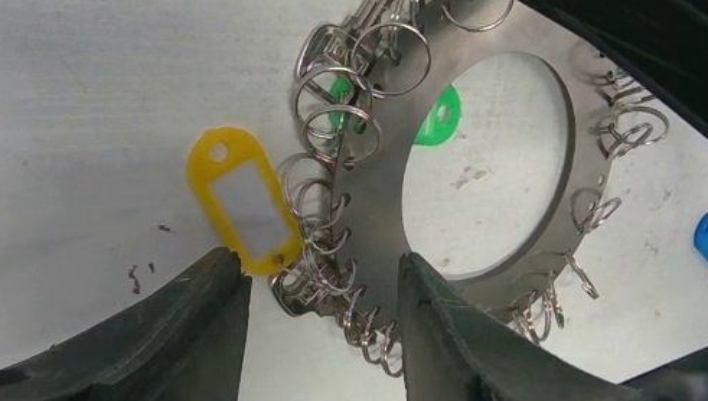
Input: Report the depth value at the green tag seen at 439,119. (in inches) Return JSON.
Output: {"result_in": 8.3}
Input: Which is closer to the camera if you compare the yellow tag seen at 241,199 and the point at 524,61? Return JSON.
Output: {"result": "yellow tag seen at 241,199"}
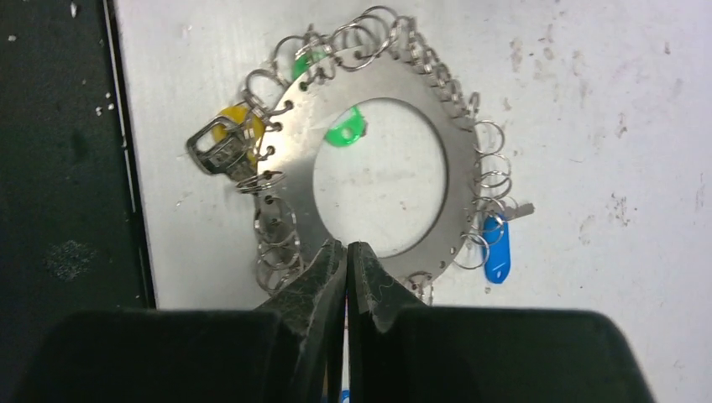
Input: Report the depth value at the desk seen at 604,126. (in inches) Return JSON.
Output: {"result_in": 11.4}
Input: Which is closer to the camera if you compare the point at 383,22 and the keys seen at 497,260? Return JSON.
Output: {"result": "point at 383,22"}
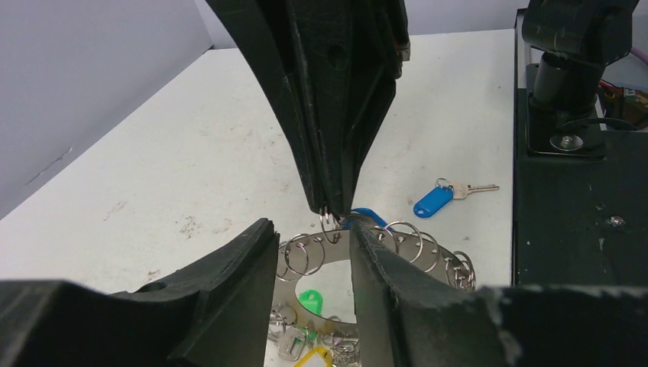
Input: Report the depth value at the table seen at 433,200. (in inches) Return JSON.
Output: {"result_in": 13.6}
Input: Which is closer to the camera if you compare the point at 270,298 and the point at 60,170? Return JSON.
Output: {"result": "point at 270,298"}
